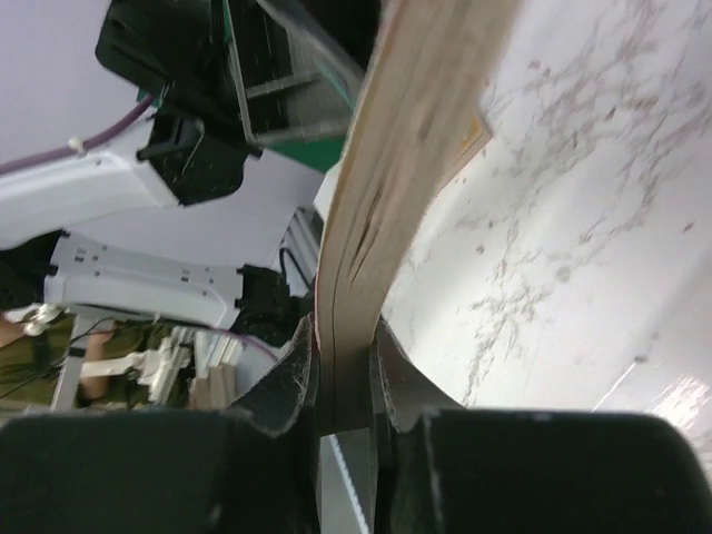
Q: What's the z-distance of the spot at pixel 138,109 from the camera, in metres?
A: 0.347m
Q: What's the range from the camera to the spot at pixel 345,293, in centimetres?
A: 10.9cm
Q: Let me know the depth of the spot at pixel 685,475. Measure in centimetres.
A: 3.1cm
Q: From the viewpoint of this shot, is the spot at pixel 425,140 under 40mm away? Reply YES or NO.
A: NO
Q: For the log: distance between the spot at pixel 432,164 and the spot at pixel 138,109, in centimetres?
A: 33.2cm
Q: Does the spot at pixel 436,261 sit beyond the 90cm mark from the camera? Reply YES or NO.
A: NO
